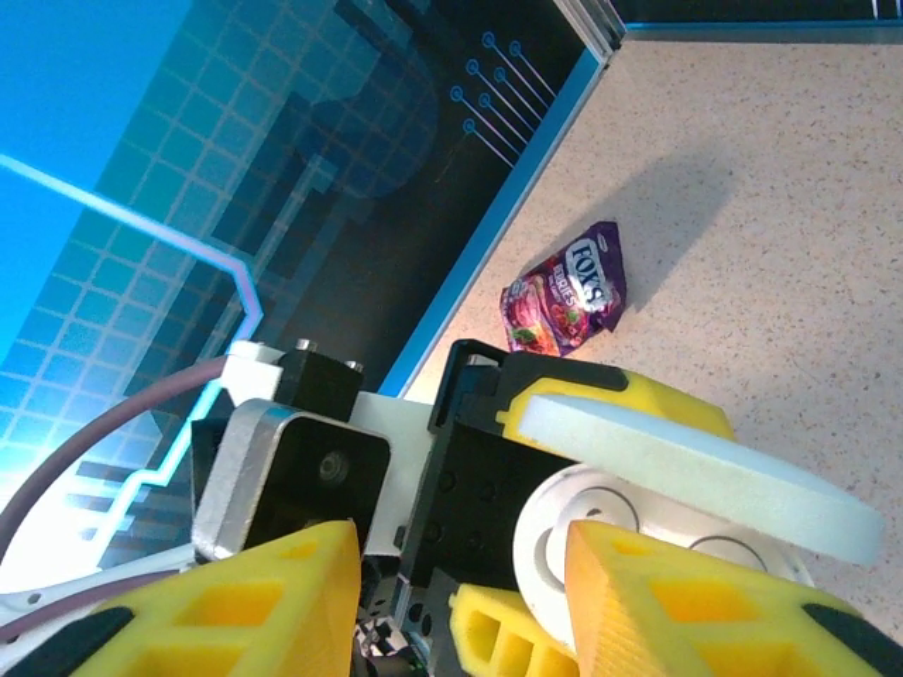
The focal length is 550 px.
Q1. The case at (x=543, y=511) right of the gripper? Yes or no?
A1. yes

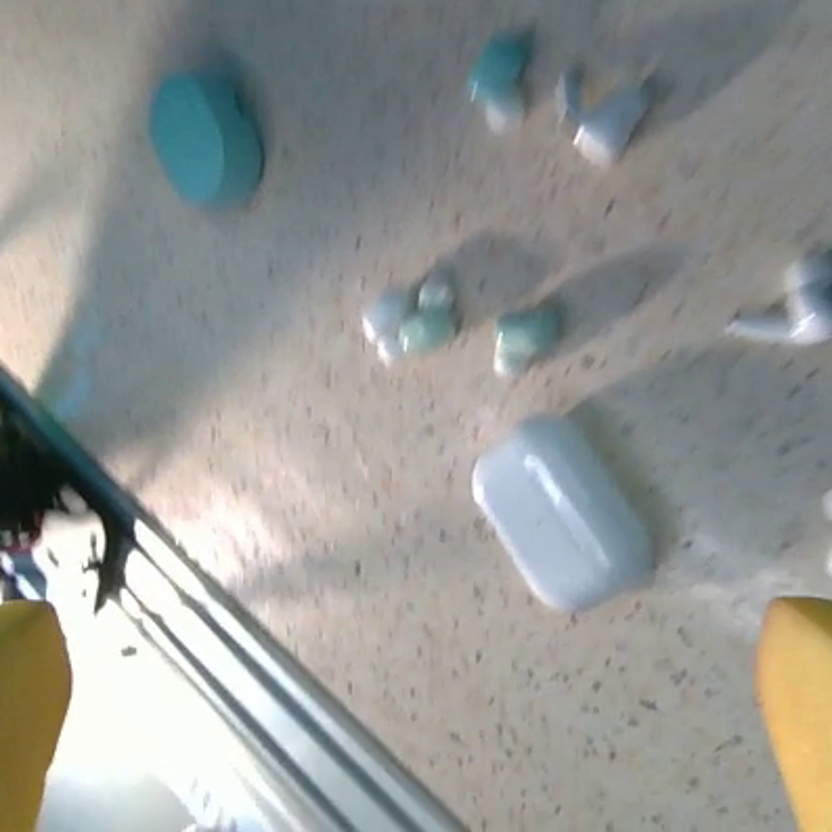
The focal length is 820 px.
Q2. The closed white case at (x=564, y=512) right of the gripper? Yes or no?
A2. yes

